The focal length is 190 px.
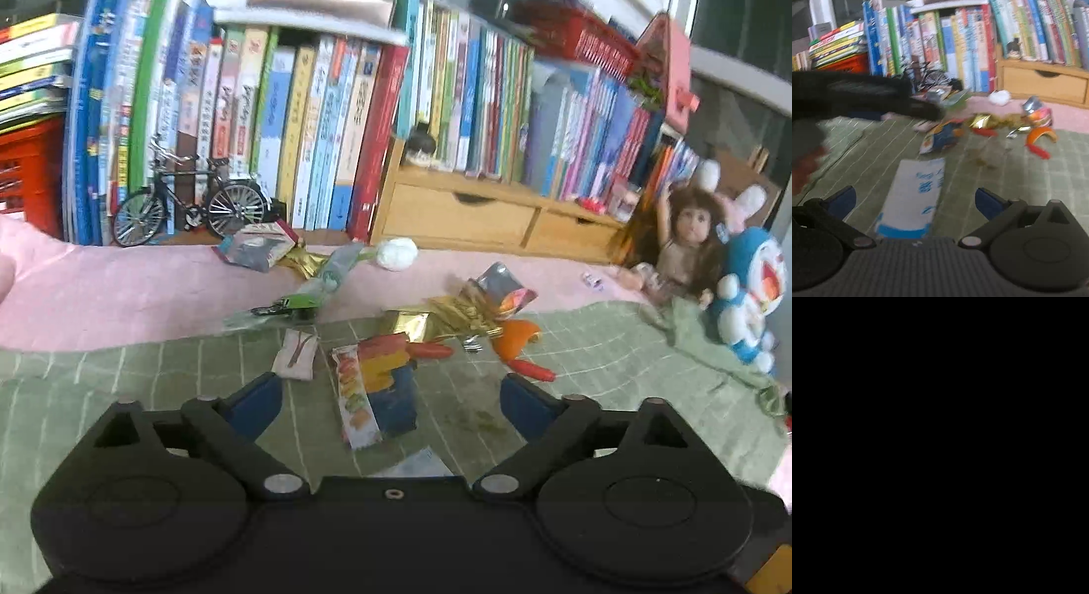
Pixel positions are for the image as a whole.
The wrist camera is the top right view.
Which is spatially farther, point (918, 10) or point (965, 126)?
point (918, 10)

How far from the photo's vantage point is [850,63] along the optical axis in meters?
0.45

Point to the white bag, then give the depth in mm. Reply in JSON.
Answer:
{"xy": [915, 196], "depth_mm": 202}

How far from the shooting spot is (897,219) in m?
0.18

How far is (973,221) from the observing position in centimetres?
17.0

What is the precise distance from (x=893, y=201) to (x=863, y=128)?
20.3 centimetres

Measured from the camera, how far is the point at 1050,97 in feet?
1.28

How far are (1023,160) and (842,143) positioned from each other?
30.0cm

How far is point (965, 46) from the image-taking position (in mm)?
420

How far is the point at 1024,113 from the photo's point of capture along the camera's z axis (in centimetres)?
28.5

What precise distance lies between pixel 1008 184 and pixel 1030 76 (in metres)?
0.31

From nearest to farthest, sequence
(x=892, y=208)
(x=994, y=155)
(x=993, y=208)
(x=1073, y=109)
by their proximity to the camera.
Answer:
1. (x=993, y=208)
2. (x=892, y=208)
3. (x=994, y=155)
4. (x=1073, y=109)

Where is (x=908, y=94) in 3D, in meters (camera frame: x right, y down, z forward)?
(-0.023, -0.040, 0.134)

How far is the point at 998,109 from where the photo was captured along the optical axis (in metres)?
0.37

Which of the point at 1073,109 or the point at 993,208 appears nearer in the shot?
the point at 993,208

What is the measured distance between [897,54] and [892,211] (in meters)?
0.43

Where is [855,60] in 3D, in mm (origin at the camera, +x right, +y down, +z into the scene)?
(-232, -248, 441)

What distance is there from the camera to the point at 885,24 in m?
0.40
